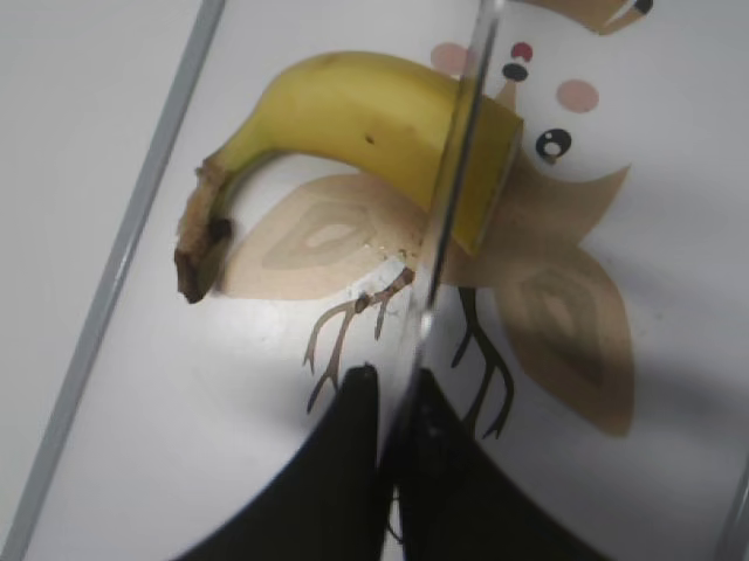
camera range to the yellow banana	0.160 m.
